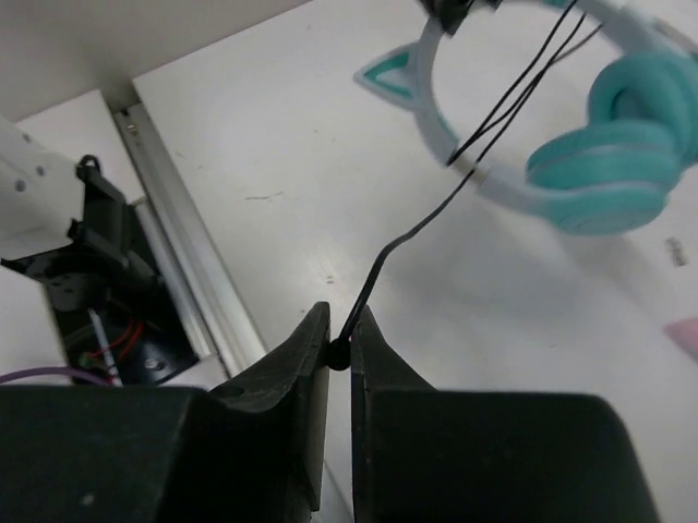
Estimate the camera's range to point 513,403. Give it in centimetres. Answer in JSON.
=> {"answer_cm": 3.3}
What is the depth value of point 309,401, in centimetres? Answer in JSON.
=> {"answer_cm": 6.8}
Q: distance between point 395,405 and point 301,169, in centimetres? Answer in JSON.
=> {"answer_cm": 46.4}
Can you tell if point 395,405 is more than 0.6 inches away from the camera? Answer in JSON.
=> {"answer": true}
